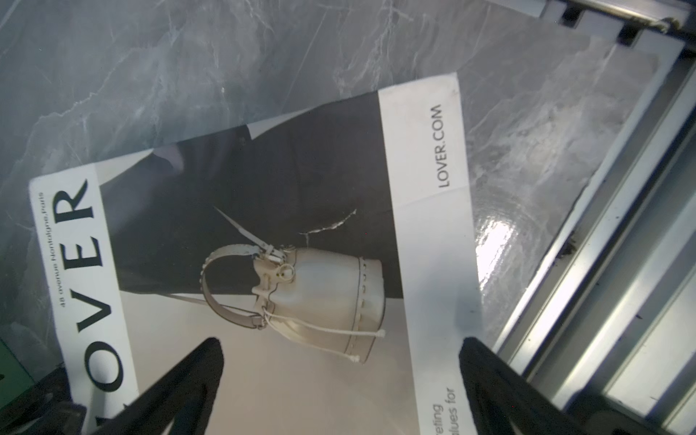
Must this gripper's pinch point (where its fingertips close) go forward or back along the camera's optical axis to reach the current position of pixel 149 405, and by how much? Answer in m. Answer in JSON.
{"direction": "back", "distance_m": 0.031}

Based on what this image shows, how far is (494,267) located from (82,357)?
0.269 metres

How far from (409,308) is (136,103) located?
23.7 cm

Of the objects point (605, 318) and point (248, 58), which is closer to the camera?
point (605, 318)

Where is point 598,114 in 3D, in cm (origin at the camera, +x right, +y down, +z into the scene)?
(13.0, -4.5, 12.3)

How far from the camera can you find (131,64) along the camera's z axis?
0.616 ft

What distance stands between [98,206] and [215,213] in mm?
83

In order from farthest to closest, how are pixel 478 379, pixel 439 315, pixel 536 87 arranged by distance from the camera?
pixel 536 87, pixel 439 315, pixel 478 379

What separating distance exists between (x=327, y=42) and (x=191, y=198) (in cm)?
11.8

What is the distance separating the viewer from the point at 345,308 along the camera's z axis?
0.385ft

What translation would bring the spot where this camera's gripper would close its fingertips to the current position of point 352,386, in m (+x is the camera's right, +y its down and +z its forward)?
(0.007, 0.030, 0.025)

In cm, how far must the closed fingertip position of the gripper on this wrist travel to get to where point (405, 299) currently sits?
3.7

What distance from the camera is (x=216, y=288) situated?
13.4 centimetres

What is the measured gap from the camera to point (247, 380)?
0.440 feet

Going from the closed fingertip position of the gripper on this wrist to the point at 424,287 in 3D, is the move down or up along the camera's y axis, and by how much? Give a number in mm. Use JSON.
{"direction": "up", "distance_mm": 19}

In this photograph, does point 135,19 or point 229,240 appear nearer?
point 229,240

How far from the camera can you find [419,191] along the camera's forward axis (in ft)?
0.343

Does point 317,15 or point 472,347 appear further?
point 317,15

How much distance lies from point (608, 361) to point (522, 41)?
16.4 cm

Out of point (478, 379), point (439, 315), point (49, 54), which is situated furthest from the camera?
point (49, 54)

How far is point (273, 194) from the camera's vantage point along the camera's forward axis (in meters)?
0.121

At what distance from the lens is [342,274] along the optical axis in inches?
4.59

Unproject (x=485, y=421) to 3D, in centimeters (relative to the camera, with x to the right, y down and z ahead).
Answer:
(4.8, 6.5, 8.0)

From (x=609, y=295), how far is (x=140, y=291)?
26.0cm

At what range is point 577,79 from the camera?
12.3 centimetres

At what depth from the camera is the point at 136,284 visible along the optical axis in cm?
14.7

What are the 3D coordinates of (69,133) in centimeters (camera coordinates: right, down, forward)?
(-23.1, -6.1, 20.8)
